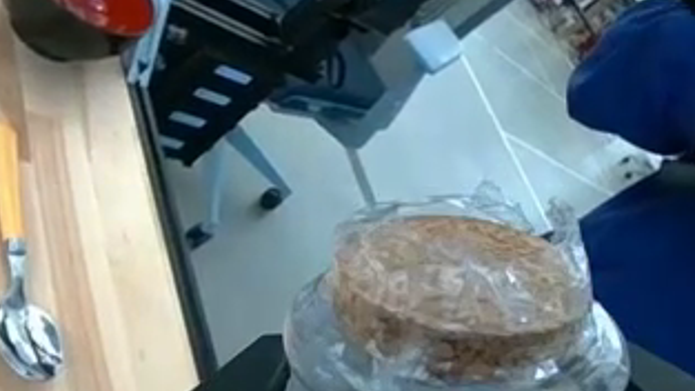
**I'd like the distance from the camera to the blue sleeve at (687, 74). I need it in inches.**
20.6 in.

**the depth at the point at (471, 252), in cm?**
8.2 cm.

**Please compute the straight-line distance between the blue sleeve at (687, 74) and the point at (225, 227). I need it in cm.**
153.6 cm.

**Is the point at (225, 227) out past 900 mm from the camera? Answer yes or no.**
Yes.

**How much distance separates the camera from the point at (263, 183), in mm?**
2176 mm.

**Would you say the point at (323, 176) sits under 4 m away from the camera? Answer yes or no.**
Yes.

